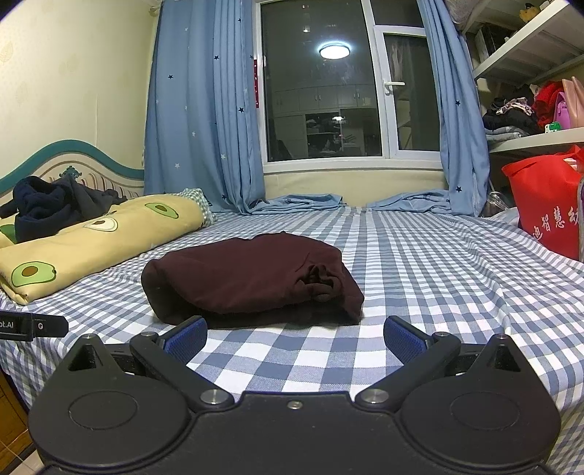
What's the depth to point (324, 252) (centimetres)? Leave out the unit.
46
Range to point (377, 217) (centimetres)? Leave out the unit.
118
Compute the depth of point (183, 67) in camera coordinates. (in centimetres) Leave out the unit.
154
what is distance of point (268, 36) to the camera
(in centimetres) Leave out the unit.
157
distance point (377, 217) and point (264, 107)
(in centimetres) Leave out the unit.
116
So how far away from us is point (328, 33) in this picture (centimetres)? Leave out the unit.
149
